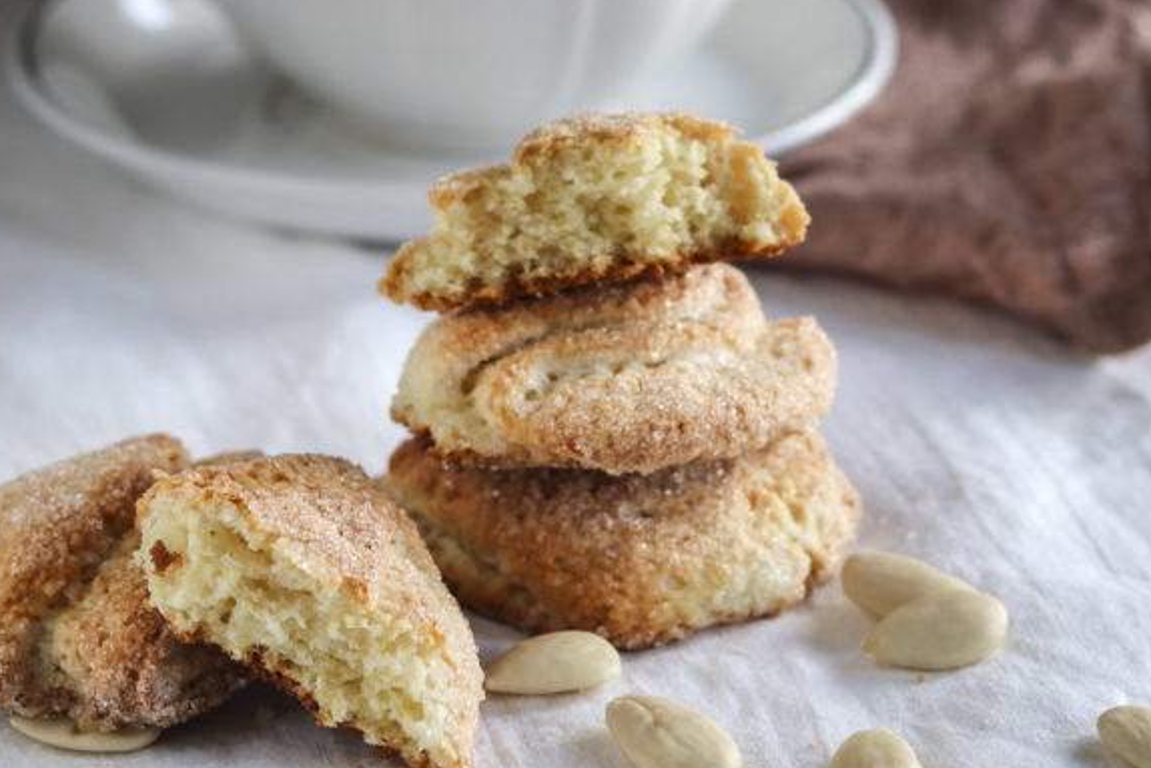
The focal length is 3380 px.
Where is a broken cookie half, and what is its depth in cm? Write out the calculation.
Location: (594, 211)
Endpoints: (390, 263), (777, 173)
Size in pixels = √((777 − 390)² + (263 − 173)²) = 397 px
Real size ≈ 5.3 cm
Distance = focal length × real size ÷ size in pixels = 3380 × 5.3 ÷ 397 = 45.1 cm
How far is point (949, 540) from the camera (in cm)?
46.9
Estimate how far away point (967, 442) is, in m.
0.489
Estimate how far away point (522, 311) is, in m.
0.450
